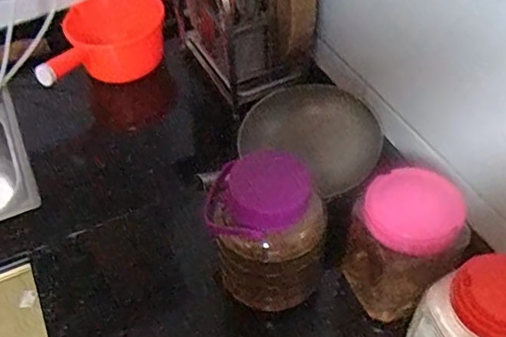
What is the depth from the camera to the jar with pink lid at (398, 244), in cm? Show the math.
Edges: (351, 289), (455, 186)
Real size parallel to the image plane ~ 18.0 cm
Size in pixels = sqrt((455 - 351)**2 + (289 - 186)**2) = 146 px
Focal length ~ 550 px
Depth = focal length * real size / size in pixels = 550 * 18.0 / 146 = 67.8 cm
